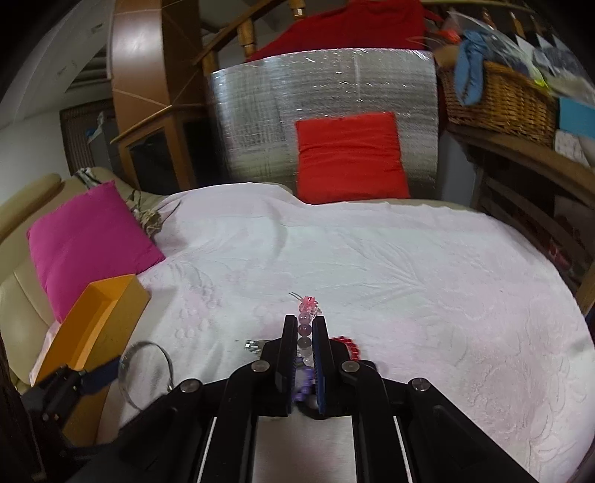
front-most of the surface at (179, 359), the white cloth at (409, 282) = surface at (179, 359)
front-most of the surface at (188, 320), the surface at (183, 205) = surface at (188, 320)
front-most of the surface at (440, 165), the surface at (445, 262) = surface at (445, 262)
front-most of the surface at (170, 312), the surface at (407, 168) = surface at (170, 312)
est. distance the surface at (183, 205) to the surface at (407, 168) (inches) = 34.9
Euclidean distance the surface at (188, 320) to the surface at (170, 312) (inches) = 2.0
